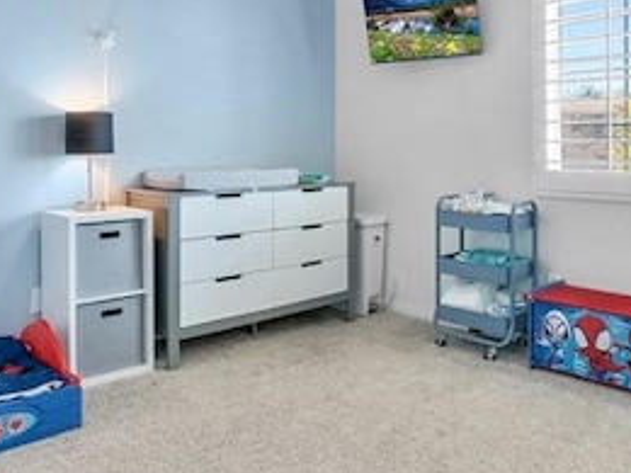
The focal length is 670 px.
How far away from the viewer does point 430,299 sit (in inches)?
172

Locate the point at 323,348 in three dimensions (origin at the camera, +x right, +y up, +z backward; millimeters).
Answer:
(34, -589, -3804)

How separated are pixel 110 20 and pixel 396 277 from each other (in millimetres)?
2431

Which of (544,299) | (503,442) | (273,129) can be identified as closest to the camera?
(503,442)

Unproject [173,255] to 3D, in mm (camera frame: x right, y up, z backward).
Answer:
(-732, -85, -3435)

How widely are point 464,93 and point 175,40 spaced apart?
5.77ft

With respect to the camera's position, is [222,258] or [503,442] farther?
[222,258]

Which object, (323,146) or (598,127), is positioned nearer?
(598,127)

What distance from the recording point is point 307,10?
452cm

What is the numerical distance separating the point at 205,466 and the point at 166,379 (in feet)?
3.09

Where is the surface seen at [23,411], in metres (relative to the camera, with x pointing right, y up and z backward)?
(-1.10, -0.64, -2.57)

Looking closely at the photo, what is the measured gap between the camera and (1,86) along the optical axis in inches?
124

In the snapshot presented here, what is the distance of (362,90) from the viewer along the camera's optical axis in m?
4.60

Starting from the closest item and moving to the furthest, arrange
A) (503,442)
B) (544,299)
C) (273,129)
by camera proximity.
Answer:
(503,442) → (544,299) → (273,129)

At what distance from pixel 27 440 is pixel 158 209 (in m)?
1.30

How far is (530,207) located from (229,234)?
5.37ft

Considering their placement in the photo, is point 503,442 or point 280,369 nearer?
point 503,442

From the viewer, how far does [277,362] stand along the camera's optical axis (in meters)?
3.56

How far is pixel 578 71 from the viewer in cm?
348

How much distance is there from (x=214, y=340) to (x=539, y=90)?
89.9 inches

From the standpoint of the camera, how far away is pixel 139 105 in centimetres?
373

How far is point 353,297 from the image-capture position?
4450 millimetres

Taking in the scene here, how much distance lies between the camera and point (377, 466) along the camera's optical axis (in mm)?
2473
